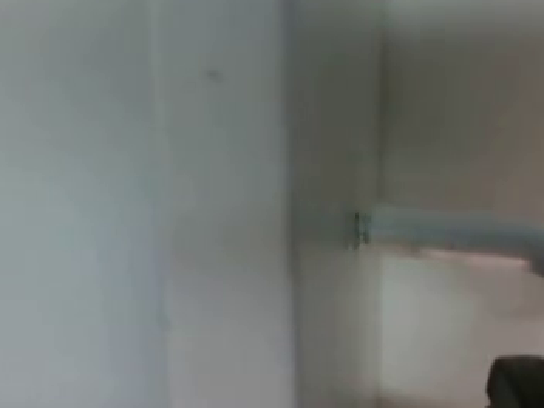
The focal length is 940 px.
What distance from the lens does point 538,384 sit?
12.3 centimetres

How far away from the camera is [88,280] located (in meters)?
0.169

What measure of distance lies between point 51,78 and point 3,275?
4.1 centimetres

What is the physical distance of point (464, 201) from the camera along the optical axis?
5.56 inches

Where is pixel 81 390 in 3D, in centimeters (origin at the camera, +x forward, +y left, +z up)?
(17.7, 3.6, -3.5)

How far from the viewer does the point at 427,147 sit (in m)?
0.141

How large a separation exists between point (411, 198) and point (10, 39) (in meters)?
0.073

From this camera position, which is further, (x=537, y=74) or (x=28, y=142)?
(x=28, y=142)

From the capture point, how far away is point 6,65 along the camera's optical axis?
16.2 centimetres

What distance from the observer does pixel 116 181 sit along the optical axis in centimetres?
16.1

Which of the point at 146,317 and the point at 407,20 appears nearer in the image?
the point at 407,20

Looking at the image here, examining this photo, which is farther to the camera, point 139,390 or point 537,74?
point 139,390

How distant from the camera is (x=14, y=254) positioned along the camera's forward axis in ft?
0.568

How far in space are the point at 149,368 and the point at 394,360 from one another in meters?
0.045

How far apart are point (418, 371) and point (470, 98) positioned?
1.74 inches

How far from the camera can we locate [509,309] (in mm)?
144

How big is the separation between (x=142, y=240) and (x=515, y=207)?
0.062 meters

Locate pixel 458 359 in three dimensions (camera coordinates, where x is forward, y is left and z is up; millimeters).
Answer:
(149, -28, -24)

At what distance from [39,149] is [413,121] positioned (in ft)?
0.217

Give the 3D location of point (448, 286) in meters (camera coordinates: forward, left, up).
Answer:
(0.146, -0.026, -0.012)

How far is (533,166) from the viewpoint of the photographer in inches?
5.38
